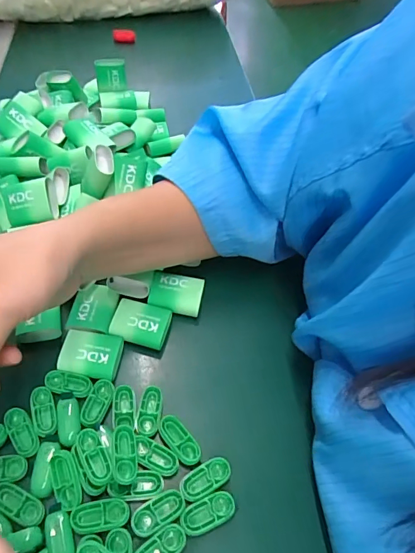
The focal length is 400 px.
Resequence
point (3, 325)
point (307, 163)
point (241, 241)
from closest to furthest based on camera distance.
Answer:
1. point (3, 325)
2. point (307, 163)
3. point (241, 241)

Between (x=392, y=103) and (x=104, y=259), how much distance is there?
18.4 centimetres

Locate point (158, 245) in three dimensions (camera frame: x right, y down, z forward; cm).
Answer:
(-3.8, -2.2, 28.7)

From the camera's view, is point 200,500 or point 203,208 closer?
point 200,500

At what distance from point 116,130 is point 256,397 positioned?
291 millimetres

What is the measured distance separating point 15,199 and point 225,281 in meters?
0.188

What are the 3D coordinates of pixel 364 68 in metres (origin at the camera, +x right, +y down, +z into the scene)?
(0.087, -0.119, 0.251)

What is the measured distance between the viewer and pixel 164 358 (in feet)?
0.990

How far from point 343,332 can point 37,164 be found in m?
0.280

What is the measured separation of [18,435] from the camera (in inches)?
9.62

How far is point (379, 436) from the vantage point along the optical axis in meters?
0.219

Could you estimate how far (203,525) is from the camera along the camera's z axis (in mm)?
230

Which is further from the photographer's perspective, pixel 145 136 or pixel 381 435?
pixel 145 136

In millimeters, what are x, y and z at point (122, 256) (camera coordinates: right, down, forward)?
(-60, -13, 269)

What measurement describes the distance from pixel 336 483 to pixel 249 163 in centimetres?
21.7

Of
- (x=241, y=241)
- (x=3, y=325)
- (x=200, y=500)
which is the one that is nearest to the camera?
(x=3, y=325)

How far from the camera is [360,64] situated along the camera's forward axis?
0.839 feet

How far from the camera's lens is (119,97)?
1.522 ft

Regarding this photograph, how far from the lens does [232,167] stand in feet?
1.029

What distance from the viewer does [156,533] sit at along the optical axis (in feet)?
0.732

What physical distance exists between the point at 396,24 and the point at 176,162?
152mm

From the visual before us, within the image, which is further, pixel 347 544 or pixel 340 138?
pixel 340 138

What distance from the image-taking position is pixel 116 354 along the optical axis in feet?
0.930
